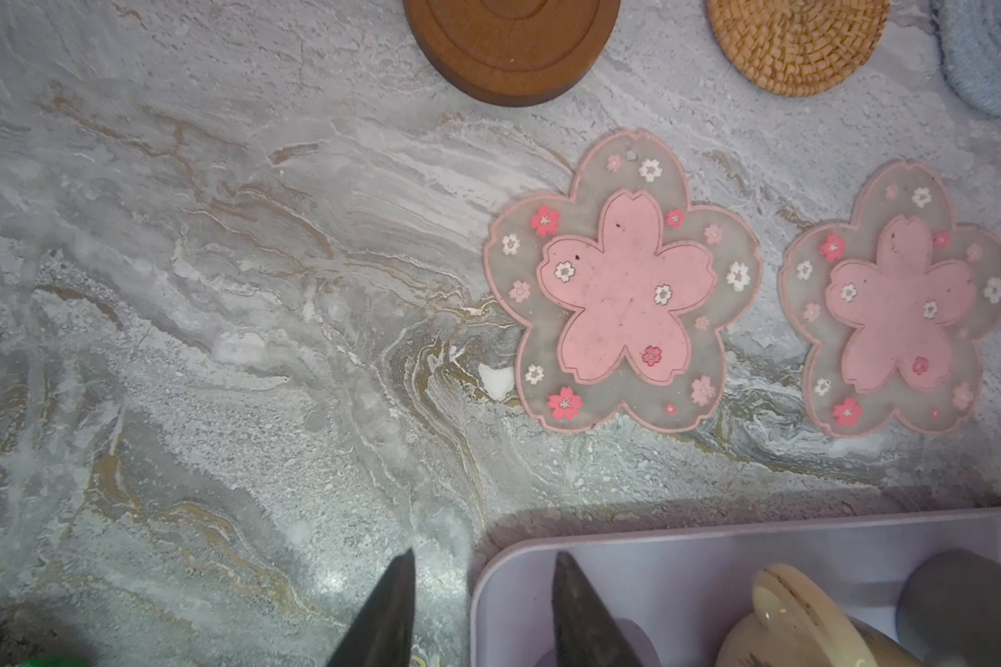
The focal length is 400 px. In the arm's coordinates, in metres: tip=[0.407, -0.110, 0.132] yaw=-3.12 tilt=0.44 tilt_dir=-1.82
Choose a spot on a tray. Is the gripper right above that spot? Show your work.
Tray: at (671, 581)
Spot straight below the gripper: (453, 439)
Offset right in the image ≈ 0.124 m
Offset up in the image ≈ -0.081 m
Image right, in the arm's axes = (cos(yaw), sin(yaw)) = (cos(-3.12), sin(-3.12)) = (-1.000, -0.022)
Image up, in the arm's axes = (-sin(yaw), cos(yaw)) = (0.022, -1.000)
Move = offset right × image right + offset up × image up = 0.124 × (-1.000, -0.022) + (-0.081) × (0.022, -1.000) = (-0.126, 0.078) m
Target = tip + move = (0.407, -0.110) + (-0.126, 0.078) = (0.281, -0.032) m
Distance to move = √((-0.126)² + 0.078²) = 0.148 m
Lined up (within 0.02 m)? 0.148 ≥ 0.02, so no
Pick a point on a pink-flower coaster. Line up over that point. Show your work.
Pink-flower coaster: at (624, 273)
Spot straight below the gripper: (453, 439)
Offset right in the image ≈ 0.094 m
Offset up in the image ≈ 0.082 m
Image right, in the arm's axes = (cos(yaw), sin(yaw)) = (cos(-3.12), sin(-3.12)) = (-1.000, -0.022)
Image up, in the arm's axes = (-sin(yaw), cos(yaw)) = (0.022, -1.000)
Move = offset right × image right + offset up × image up = 0.094 × (-1.000, -0.022) + 0.082 × (0.022, -1.000) = (-0.092, -0.084) m
Target = tip + move = (0.407, -0.110) + (-0.092, -0.084) = (0.315, -0.194) m
Distance to move = √((-0.092)² + (-0.084)²) = 0.125 m
Lined up already (within 0.02 m)? 0.125 ≥ 0.02, so no
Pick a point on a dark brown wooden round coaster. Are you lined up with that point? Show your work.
Dark brown wooden round coaster: at (514, 52)
Spot straight below the gripper: (453, 439)
Offset right in the image ≈ 0.031 m
Offset up in the image ≈ 0.181 m
Image right, in the arm's axes = (cos(yaw), sin(yaw)) = (cos(-3.12), sin(-3.12)) = (-1.000, -0.022)
Image up, in the arm's axes = (-sin(yaw), cos(yaw)) = (0.022, -1.000)
Move = offset right × image right + offset up × image up = 0.031 × (-1.000, -0.022) + 0.181 × (0.022, -1.000) = (-0.027, -0.182) m
Target = tip + move = (0.407, -0.110) + (-0.027, -0.182) = (0.380, -0.292) m
Distance to move = √((-0.027)² + (-0.182)²) = 0.184 m
Lined up (within 0.02 m)? 0.184 ≥ 0.02, so no
